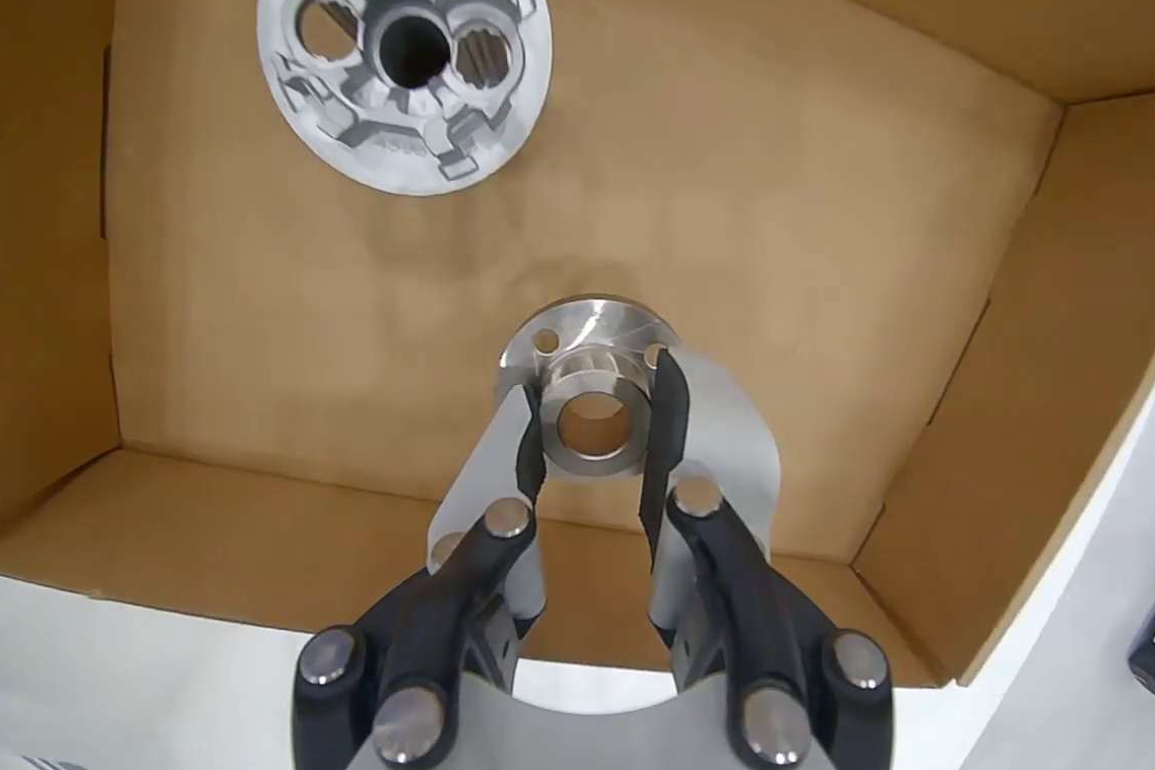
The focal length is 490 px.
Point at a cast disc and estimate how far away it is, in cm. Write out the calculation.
Location: (406, 131)
Edges: (256, 36), (552, 36)
Apparent size = 552 − 256 = 296 px
Actual size ≈ 6.0 cm
Depth = focal length × actual size ÷ apparent size = 490 × 6.0 ÷ 296 = 9.9 cm
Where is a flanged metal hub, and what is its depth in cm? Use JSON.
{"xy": [587, 332], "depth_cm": 13.3}
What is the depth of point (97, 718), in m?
0.221
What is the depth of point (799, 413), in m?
0.206
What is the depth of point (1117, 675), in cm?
141.2
